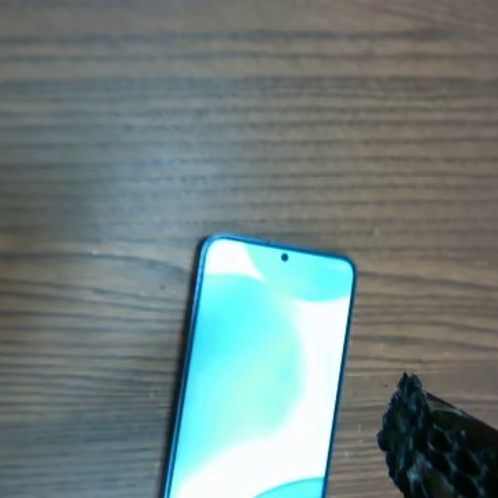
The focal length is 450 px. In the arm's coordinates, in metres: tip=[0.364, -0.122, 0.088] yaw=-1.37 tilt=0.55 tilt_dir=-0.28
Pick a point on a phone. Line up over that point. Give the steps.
Phone: pixel (256, 412)
Where the gripper would land: (118, 336)
Error right in the picture ≈ 0.059 m
Error up in the picture ≈ -0.035 m
Picture right, in the arm's axes = (cos(yaw), sin(yaw)) = (cos(-1.37), sin(-1.37)) = (0.199, -0.980)
Picture up, in the arm's axes = (-sin(yaw), cos(yaw)) = (0.980, 0.199)
Move = error right × picture right + error up × picture up = 0.059 × (0.199, -0.980) + (-0.035) × (0.980, 0.199) = (-0.023, -0.065) m
Goal = tip + move = (0.364, -0.122) + (-0.023, -0.065) = (0.341, -0.187) m
Distance to move = √((-0.023)² + (-0.065)²) = 0.069 m
Lined up before moving (within 0.02 m)? 0.069 ≥ 0.02, so no
